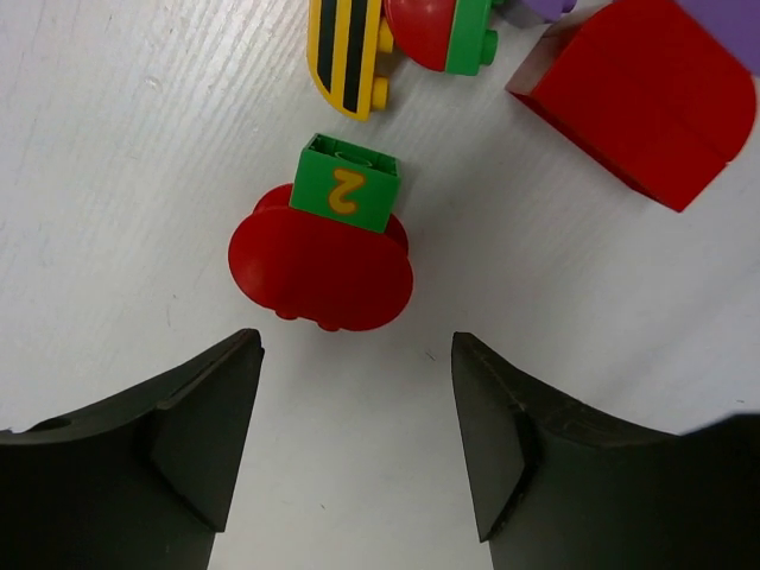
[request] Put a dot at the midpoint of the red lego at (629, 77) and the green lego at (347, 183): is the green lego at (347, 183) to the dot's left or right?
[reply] Left
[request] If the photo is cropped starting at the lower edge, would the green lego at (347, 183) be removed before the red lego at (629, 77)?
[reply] Yes
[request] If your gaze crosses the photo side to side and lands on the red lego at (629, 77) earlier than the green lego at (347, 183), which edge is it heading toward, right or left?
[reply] Left
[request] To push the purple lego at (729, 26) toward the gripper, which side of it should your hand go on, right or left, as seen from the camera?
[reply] Right
